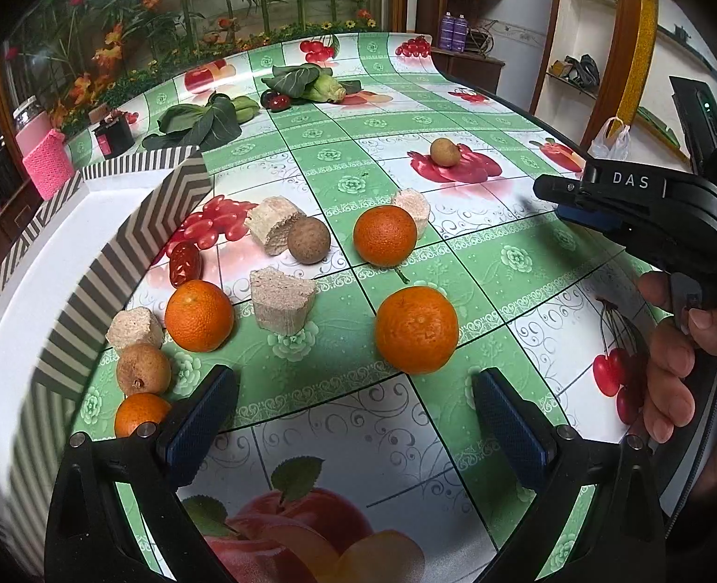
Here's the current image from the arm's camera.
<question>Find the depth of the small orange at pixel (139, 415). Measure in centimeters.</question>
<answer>About 7.5 cm.</answer>
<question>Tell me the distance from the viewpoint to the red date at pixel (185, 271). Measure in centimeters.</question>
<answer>About 13.2 cm.</answer>
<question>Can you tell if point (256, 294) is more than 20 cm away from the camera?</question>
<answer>No.</answer>
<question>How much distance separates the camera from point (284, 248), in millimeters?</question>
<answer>About 154 mm.</answer>
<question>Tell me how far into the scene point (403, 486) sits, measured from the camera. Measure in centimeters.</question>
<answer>About 8.8 cm.</answer>
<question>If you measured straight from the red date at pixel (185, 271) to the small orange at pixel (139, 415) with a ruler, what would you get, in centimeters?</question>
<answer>About 8.0 cm.</answer>
